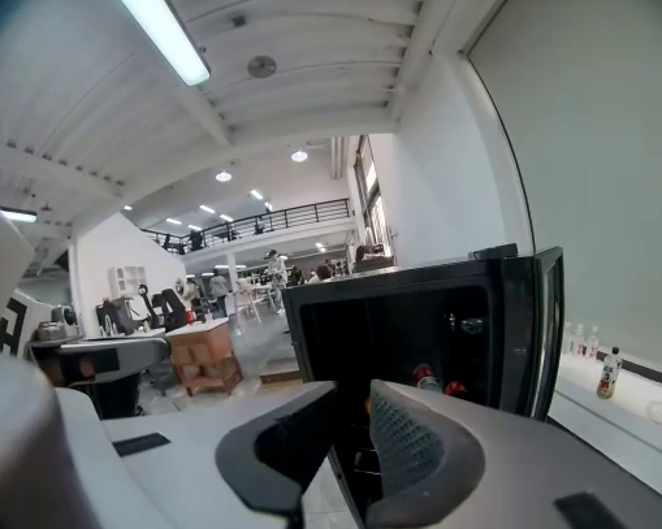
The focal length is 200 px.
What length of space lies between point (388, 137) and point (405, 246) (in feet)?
5.618

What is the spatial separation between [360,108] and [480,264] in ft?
9.323

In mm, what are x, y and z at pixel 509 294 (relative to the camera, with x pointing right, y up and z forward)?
(217, -32, 183)

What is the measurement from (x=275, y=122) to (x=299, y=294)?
265.5 centimetres

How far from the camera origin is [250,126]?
2178mm

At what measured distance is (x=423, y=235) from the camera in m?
2.201

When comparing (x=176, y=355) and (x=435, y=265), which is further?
(x=176, y=355)

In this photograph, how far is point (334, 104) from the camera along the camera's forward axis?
212.9cm

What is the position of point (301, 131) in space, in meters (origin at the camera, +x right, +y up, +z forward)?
(-0.391, 1.634, 2.214)

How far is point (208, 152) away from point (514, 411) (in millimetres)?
3178

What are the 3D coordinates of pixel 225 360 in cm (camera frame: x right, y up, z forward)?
(-140.0, -121.8, 224.9)

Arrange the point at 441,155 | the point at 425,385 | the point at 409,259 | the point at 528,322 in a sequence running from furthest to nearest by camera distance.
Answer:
the point at 409,259
the point at 441,155
the point at 425,385
the point at 528,322

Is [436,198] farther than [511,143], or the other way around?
[436,198]

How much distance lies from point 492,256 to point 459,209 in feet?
5.043

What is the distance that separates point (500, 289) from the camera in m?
0.205

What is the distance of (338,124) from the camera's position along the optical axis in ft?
7.298

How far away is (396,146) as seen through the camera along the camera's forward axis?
8.131 ft

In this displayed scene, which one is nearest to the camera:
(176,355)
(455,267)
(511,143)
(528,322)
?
(528,322)

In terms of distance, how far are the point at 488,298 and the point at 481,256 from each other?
6.1 centimetres

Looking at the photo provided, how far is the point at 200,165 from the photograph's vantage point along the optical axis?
2247 millimetres

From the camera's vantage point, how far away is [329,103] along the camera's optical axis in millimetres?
2090

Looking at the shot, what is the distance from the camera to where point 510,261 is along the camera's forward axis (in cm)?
18.0

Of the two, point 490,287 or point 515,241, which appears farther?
point 515,241
